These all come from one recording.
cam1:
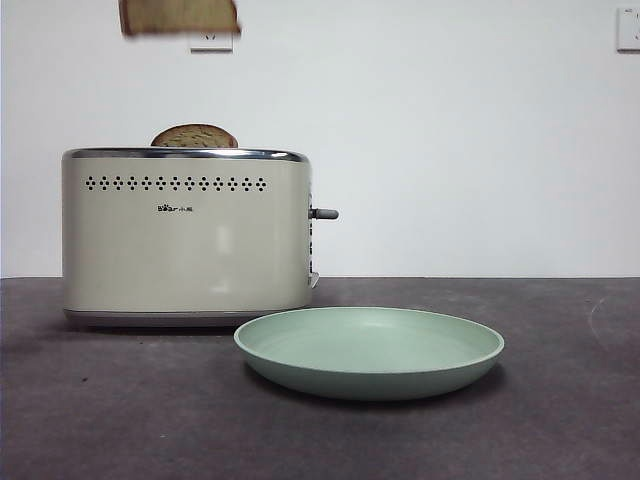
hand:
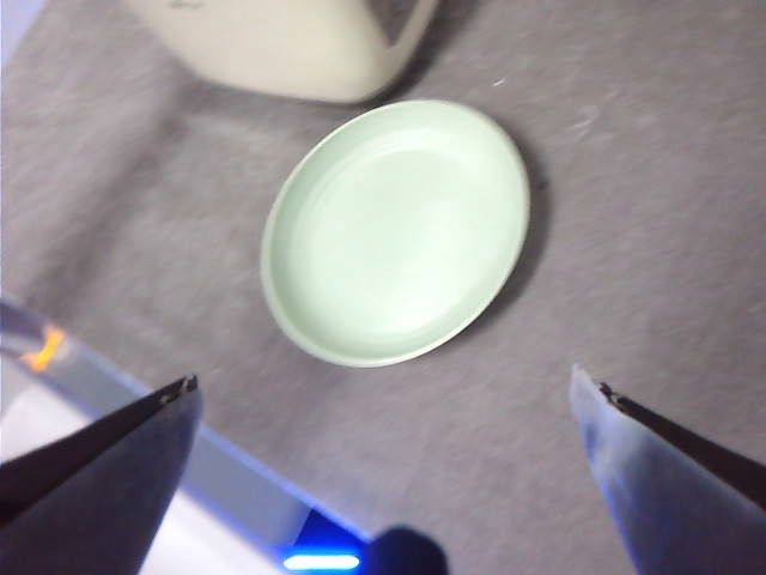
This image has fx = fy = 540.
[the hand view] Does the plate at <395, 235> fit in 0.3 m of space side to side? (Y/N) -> Y.
